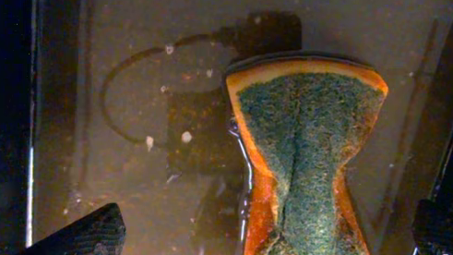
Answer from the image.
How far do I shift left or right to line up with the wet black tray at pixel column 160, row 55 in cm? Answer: left 4.3 cm
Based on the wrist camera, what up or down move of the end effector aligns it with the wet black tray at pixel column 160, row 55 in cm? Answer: up 4.1 cm
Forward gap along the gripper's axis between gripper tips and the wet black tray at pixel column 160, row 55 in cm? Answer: about 4.4 cm
